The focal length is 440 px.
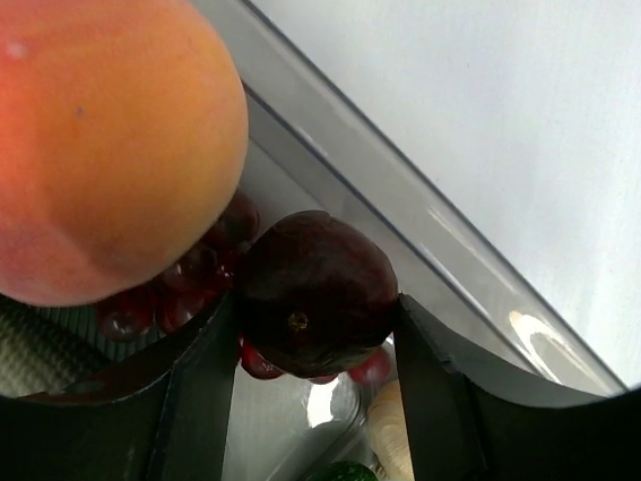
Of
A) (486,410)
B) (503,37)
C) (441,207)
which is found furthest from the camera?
(503,37)

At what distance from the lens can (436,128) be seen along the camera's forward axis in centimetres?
20.6

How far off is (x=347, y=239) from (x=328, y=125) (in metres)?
0.036

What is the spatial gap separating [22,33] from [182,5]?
3.2 centimetres

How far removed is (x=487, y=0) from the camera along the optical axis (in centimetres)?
20.3

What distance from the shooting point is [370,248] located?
136mm

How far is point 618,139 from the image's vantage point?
0.698 ft

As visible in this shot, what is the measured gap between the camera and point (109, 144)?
0.243 ft

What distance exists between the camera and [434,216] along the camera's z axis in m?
0.118

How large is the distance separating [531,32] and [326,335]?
0.177 meters

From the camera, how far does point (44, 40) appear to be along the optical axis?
6.9cm

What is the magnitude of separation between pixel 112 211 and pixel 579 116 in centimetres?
21.6

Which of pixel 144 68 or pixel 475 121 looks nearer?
pixel 144 68

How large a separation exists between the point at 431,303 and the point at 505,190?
0.070 m

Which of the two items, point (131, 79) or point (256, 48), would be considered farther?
point (256, 48)

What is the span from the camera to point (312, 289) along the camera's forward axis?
12.6 cm

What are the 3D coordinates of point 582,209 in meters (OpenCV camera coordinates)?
(0.130, -0.015, 0.215)

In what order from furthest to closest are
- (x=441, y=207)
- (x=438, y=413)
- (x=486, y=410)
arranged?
(x=441, y=207), (x=438, y=413), (x=486, y=410)

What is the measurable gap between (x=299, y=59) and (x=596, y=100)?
170 millimetres

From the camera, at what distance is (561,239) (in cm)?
21.5

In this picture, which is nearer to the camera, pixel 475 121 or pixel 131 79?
pixel 131 79

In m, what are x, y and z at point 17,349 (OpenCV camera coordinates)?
(-0.120, 0.043, 0.172)

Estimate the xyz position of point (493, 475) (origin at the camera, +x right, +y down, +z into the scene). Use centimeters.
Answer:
(2.6, 3.5, 6.4)
